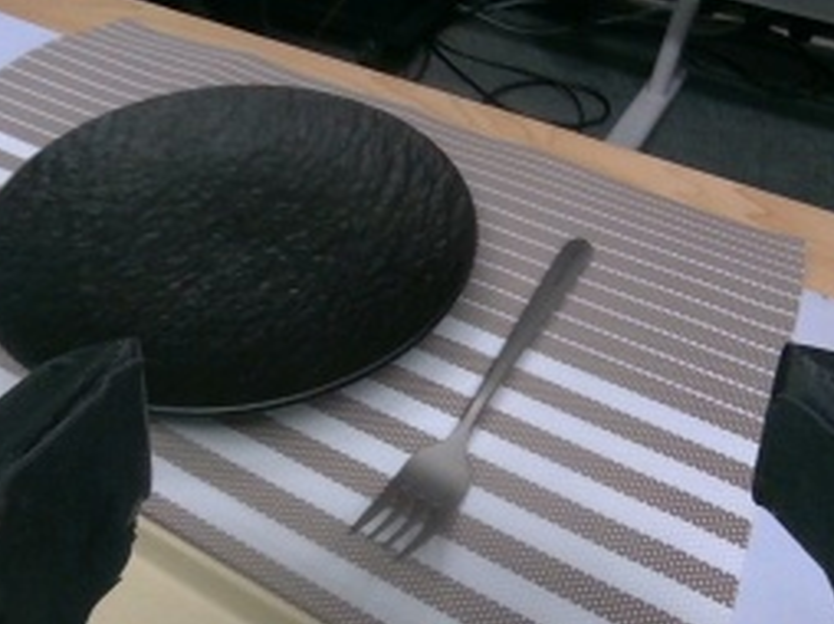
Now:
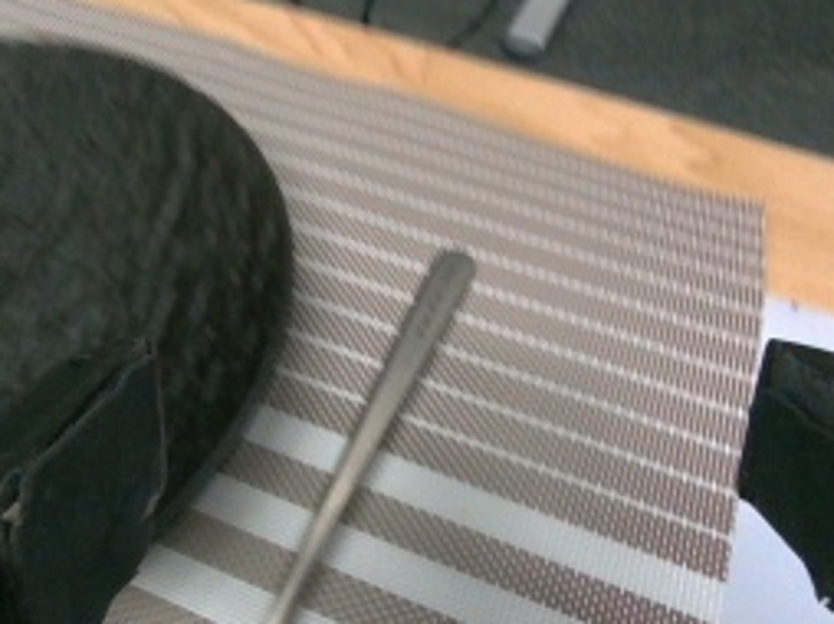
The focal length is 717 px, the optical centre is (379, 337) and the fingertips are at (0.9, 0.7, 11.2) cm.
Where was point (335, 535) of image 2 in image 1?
[498, 391]
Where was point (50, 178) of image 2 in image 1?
[306, 165]
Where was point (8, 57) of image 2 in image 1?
[274, 93]
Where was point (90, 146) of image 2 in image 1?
[333, 149]
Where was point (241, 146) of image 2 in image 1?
[439, 157]
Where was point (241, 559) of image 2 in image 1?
[436, 398]
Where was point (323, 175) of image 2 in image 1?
[482, 188]
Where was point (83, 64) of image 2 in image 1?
[327, 101]
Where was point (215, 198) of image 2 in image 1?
[421, 186]
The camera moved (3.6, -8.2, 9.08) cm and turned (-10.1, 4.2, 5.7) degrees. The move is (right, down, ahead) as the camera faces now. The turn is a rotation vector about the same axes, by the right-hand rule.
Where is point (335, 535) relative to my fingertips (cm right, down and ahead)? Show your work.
In image 1: (498, 391)
Lens distortion: small
With the camera's turn undone = (498, 391) rotated by (10.1, -4.2, -5.7) degrees = (443, 255)
Shift in y = 255 − 535 = -280 px
Pixels from centre = 255 − 337 = -82 px
Depth = (focal length × move down − pixels from centre × move ahead) / shift = (717 × (-8.2) − (-82) × 9.08) / (-280) = (-5879.4 − (-744.56)) / (-280) = -5134.84 / (-280) = 18.3 cm
Right of the camera = (x − centre x) × depth / focal length = (335 − 379) × 18.3 / 717 = -1.1 cm
Down from the camera = (y − centre y) × depth / focal length = (535 − 337) × 18.3 / 717 = 5.1 cm
From the fingertips = (right, down, depth) − fingertips = (-1.1, 5.1, 18.3) − (0.9, 0.7, 11.2) = (-2.0, 4.4, 7.1) cm
Would closing now pinch that exact spot? no
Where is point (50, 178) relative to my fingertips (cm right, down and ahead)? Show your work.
In image 1: (306, 165)
Lens distortion: small
With the camera's turn undone = (306, 165) rotated by (10.1, -4.2, -5.7) degrees = (222, 33)
Shift in x = 222 − 50 = 172 px
Pixels from centre = 222 − 379 = -157 px
Depth = (focal length × move right − pixels from centre × move ahead) / shift = (717 × 3.6 − (-157) × 9.08) / 172 = (2581.2 − (-1425.56)) / 172 = 4006.76 / 172 = 23.3 cm
Right of the camera = (x − centre x) × depth / focal length = (50 − 379) × 23.3 / 717 = -10.7 cm
Down from the camera = (y − centre y) × depth / focal length = (178 − 337) × 23.3 / 717 = -5.2 cm
From the fingertips = (right, down, depth) − fingertips = (-10.7, -5.2, 23.3) − (0.9, 0.7, 11.2) = (-11.6, -5.9, 12.1) cm
Would closing now pinch that exact spot? no
